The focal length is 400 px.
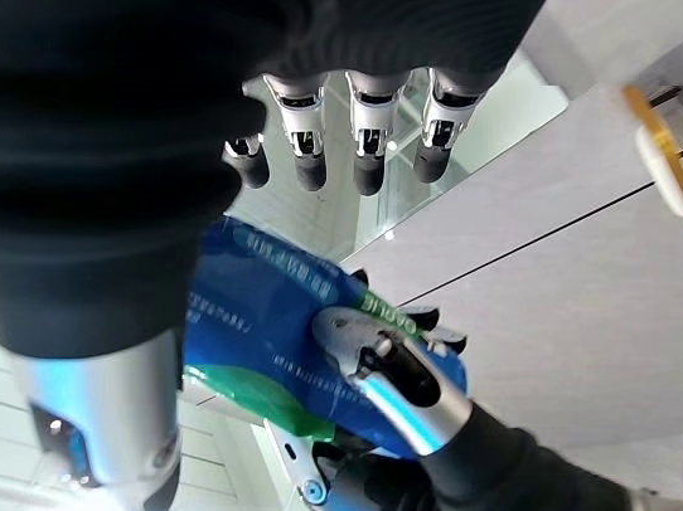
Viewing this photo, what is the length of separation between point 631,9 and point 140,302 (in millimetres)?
616

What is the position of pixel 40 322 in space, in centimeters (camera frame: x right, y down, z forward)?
(-5.0, 1.1, 6.6)

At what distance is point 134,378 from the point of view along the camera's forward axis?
0.08 m

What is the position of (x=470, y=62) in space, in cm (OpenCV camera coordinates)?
(3.0, -4.4, 9.6)

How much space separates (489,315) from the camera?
3.098 feet

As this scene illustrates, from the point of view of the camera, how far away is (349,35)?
8.2 centimetres

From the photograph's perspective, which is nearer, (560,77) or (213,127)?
(213,127)

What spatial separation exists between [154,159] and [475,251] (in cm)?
79.6

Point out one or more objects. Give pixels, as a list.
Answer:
- tube (269, 324)

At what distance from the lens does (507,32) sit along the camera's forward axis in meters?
0.09

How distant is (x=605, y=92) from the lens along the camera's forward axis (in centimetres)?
54.9

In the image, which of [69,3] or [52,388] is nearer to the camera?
[69,3]

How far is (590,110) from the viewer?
1.870ft

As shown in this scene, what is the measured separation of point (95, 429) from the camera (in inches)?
3.27

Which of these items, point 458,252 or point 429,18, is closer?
point 429,18

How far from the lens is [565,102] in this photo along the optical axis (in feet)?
1.86
